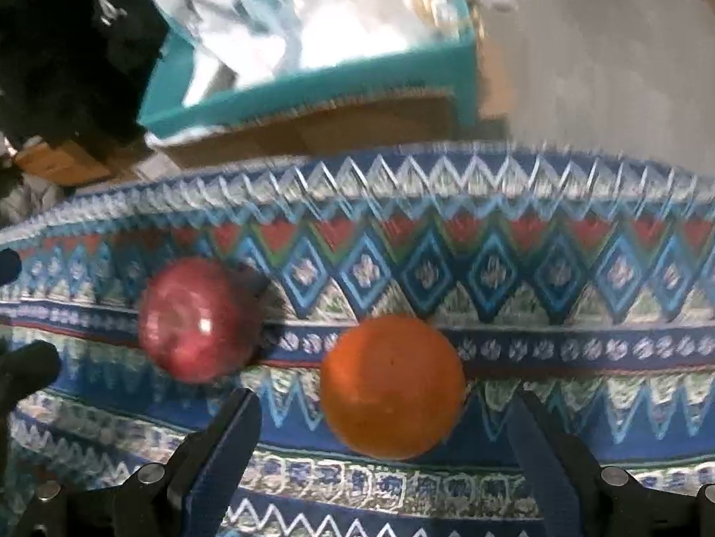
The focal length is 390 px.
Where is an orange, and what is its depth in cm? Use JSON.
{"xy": [392, 379], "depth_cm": 15.5}
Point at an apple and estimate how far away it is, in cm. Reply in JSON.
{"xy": [198, 318], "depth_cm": 17.2}
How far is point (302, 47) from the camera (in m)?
0.32
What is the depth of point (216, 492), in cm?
7.9
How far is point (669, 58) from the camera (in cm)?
65.0
